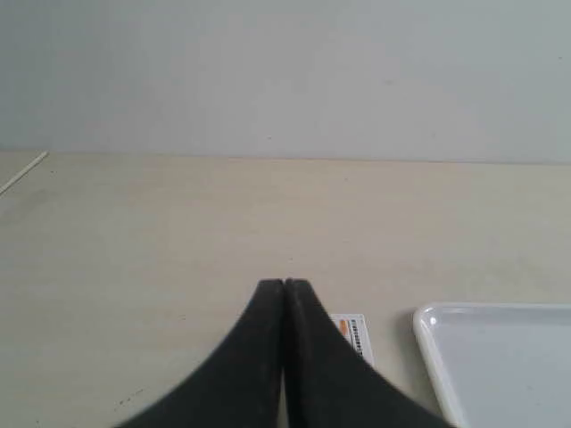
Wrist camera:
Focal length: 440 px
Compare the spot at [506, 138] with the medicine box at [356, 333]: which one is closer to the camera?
medicine box at [356, 333]
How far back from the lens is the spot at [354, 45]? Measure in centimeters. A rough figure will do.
62
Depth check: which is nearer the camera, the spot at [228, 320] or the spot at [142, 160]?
spot at [228, 320]
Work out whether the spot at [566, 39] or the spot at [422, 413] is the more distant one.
spot at [566, 39]
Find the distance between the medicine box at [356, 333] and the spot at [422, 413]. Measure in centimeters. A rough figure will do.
33
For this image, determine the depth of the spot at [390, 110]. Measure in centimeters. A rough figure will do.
68
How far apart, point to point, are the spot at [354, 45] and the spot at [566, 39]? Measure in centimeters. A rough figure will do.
30
